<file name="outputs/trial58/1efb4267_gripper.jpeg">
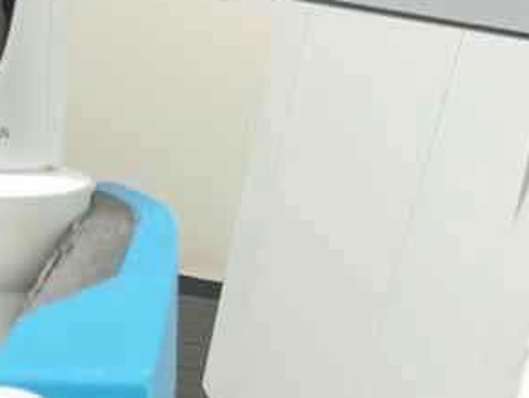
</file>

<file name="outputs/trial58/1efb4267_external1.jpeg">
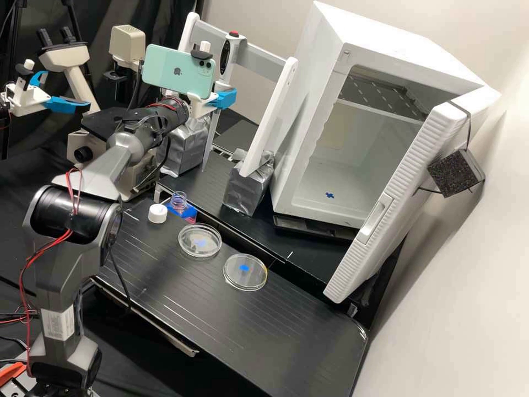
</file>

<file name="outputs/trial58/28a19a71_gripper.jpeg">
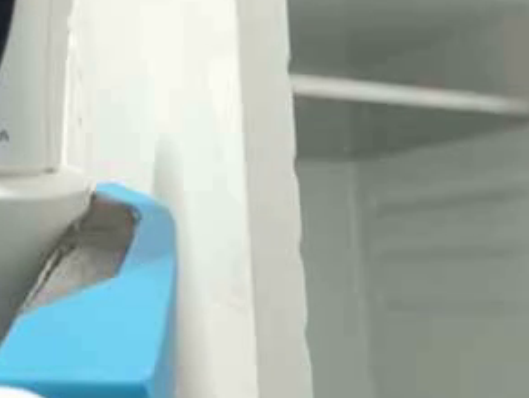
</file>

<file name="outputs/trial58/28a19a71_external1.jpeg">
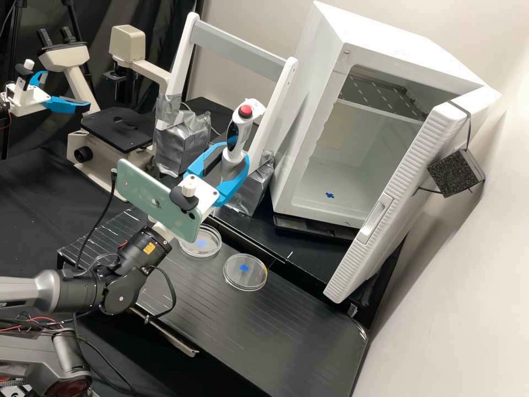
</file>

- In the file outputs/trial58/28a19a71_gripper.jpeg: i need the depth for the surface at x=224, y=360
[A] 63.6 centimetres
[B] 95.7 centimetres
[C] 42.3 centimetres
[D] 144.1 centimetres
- [C] 42.3 centimetres
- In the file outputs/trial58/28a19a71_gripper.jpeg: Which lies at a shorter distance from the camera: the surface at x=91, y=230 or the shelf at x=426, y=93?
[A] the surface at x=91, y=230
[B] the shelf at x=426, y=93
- [A] the surface at x=91, y=230
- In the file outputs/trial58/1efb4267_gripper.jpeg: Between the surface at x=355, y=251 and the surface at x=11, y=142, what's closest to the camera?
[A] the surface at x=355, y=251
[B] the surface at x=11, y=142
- [B] the surface at x=11, y=142
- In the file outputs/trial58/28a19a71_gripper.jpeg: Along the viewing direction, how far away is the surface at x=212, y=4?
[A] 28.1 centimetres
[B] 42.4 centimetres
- [B] 42.4 centimetres
